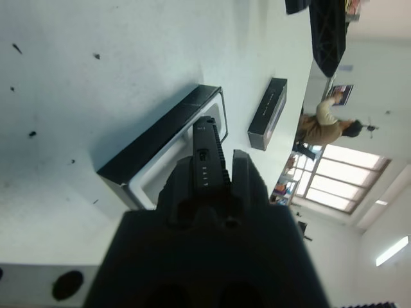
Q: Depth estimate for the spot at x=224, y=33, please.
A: 17 centimeters or so.
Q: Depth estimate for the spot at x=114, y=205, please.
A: 12 centimeters or so.
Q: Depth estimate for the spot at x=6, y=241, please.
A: 8 centimeters or so.
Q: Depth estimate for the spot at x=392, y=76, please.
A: 300 centimeters or so.
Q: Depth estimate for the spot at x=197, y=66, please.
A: 15 centimeters or so.
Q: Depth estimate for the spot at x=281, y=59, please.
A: 34 centimeters or so.
